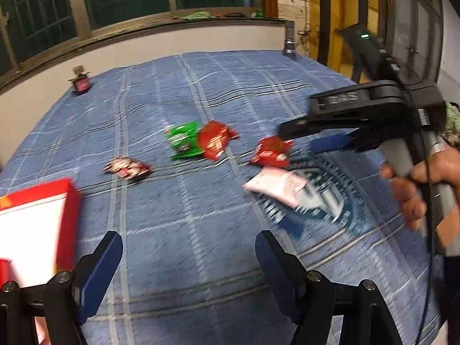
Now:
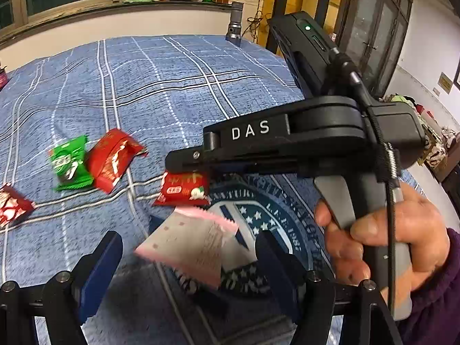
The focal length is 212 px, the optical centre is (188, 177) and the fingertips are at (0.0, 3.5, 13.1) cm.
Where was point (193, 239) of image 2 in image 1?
[279, 182]
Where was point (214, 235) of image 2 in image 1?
[292, 185]
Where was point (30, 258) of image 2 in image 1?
[151, 203]
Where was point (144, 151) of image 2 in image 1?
[238, 135]
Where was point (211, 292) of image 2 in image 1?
[291, 219]
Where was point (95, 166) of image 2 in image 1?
[204, 143]
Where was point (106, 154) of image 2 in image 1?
[211, 135]
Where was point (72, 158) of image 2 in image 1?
[188, 135]
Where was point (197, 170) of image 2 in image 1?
[289, 140]
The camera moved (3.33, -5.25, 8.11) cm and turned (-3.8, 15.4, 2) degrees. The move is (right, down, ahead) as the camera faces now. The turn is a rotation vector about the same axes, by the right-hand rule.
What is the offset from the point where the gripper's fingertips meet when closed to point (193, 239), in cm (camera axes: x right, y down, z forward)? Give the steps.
Match in image 1: (279, 182)
Lens distortion: small
Corrected for the turn = (279, 182) rotated by (3.8, -15.4, -2) degrees = (217, 166)
Shift in y = 166 - 239 = -73 px
Pixels from centre = 166 - 177 = -11 px
Depth = (focal length * move down - pixels from centre * move ahead) / shift = (212 * (-5.25) - (-11) * 8.11) / (-73) = (-1113 - (-89.21)) / (-73) = -1023.79 / (-73) = 14.0 cm
Right of the camera = (x - centre x) * depth / focal length = (193 - 188) * 14.0 / 212 = 0.3 cm
Down from the camera = (y - centre y) * depth / focal length = (239 - 177) * 14.0 / 212 = 4.1 cm
From the fingertips = (right, down, depth) - fingertips = (0.3, 4.1, 14.0) - (0.0, 3.5, 13.1) = (0.3, 0.6, 0.9) cm
Would the fingertips close on that exact spot? maybe
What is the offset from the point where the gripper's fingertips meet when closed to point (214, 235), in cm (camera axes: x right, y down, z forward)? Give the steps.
Match in image 1: (292, 185)
Lens distortion: large, but it has little effect on this depth
Corrected for the turn = (292, 185) rotated by (3.8, -15.4, -2) degrees = (228, 168)
Shift in y = 168 - 235 = -67 px
Pixels from centre = 168 - 177 = -9 px
Depth = (focal length * move down - pixels from centre * move ahead) / shift = (212 * (-5.25) - (-9) * 8.11) / (-67) = (-1113 - (-72.99)) / (-67) = -1040.01 / (-67) = 15.5 cm
Right of the camera ≈ 1.9 cm
Down from the camera ≈ 4.4 cm
From the fingertips = (right, down, depth) - fingertips = (1.9, 4.4, 15.5) - (0.0, 3.5, 13.1) = (1.9, 0.9, 2.4) cm
Would the fingertips close on that exact spot? no
